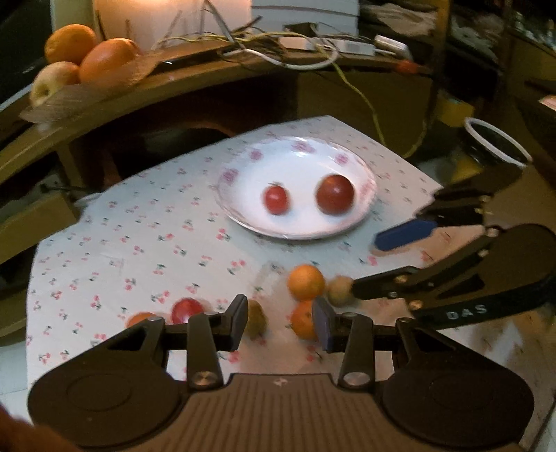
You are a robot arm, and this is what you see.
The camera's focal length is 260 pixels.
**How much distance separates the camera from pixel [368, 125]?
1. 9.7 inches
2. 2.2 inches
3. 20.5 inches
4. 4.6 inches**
3. 20.5 inches

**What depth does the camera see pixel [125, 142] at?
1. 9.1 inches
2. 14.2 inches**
2. 14.2 inches

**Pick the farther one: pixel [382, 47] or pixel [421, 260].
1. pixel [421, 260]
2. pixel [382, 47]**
2. pixel [382, 47]

